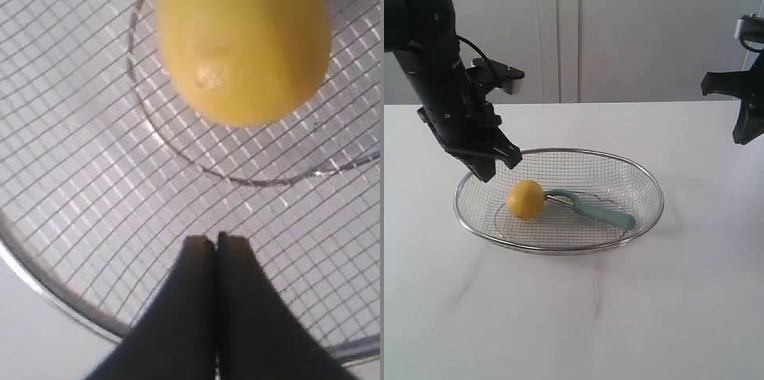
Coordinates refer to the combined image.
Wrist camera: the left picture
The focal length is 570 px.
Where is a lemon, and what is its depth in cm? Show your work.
Pixel: (244, 27)
Edge pixels: (158, 41), (328, 16)
Size in pixels = sqrt((328 - 158)^2 + (41 - 16)^2) = 172 px
Physical size: about 5.3 cm
Depth = focal length * physical size / size in pixels = 570 * 5.3 / 172 = 17.6 cm
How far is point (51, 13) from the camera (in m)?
0.226
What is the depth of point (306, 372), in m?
0.070
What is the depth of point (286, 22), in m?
0.164
